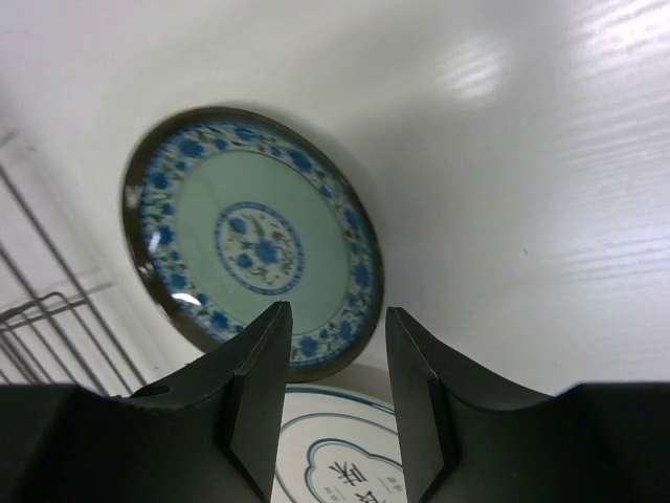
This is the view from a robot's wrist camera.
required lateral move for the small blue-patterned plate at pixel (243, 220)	left
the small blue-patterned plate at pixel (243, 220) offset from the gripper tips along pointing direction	7.1 cm
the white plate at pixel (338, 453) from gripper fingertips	15.4 cm
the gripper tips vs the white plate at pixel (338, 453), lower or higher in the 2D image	higher
